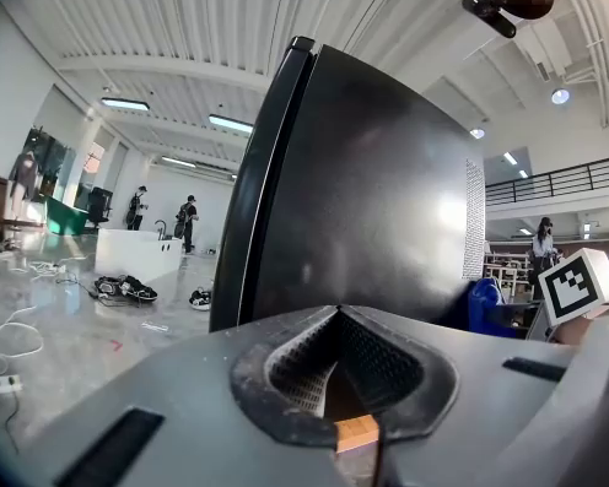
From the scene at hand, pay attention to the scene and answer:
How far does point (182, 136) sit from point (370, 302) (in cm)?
539.0

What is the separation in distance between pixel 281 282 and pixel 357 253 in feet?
0.257

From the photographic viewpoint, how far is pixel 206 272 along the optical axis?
3679mm

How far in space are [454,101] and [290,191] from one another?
5.206 meters

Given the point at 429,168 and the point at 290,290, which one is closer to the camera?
the point at 290,290

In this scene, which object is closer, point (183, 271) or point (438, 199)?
point (438, 199)

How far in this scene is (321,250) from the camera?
0.173 metres

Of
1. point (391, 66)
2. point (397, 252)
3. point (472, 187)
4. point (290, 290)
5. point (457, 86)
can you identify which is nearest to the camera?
point (290, 290)

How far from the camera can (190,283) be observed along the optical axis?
9.436 ft

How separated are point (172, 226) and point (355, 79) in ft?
19.861

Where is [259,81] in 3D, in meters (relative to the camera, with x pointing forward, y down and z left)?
(1.831, -1.997, 0.651)

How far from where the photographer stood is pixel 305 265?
17.0 centimetres

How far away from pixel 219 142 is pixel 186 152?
142.7 cm

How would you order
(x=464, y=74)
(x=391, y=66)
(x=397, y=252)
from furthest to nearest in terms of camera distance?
(x=464, y=74) → (x=391, y=66) → (x=397, y=252)

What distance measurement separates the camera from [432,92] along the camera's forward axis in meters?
2.693

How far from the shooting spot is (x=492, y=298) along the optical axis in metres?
0.201

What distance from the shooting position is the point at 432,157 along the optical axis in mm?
202

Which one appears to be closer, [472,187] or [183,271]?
[472,187]

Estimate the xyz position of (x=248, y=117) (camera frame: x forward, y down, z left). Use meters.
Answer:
(2.853, -2.201, 1.074)

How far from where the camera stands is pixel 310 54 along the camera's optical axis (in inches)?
6.35

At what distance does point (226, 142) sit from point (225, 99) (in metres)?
1.299

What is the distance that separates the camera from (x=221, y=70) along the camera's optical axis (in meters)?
1.703

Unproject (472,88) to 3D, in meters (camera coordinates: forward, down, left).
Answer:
(2.027, -3.111, -3.336)
